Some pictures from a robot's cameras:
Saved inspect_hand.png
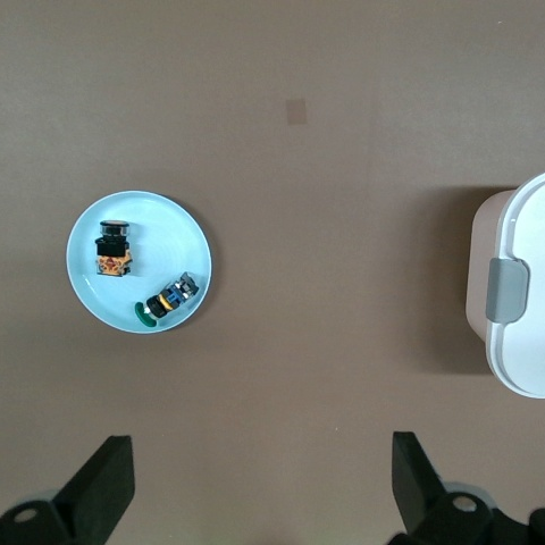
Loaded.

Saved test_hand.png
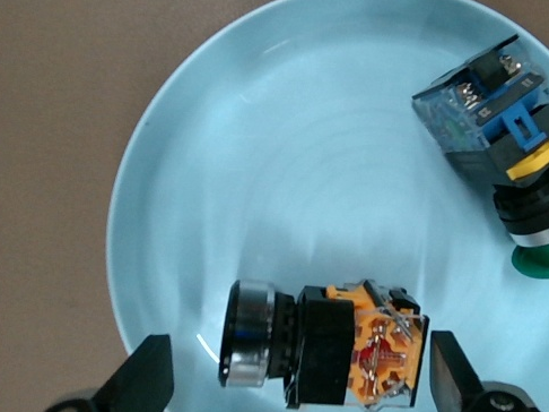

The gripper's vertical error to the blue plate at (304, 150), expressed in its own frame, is 7 centimeters up.
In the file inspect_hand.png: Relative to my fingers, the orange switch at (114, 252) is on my left.
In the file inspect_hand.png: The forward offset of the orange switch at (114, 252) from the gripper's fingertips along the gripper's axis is 39 centimeters.
